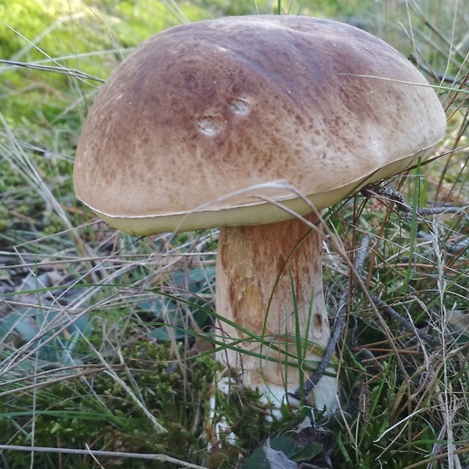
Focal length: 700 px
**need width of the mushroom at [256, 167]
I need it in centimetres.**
about 12.6 centimetres

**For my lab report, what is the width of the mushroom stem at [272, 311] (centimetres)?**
about 4.2 centimetres

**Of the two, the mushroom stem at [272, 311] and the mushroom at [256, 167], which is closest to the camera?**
the mushroom

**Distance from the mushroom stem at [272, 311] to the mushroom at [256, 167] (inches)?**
about 3.2 inches

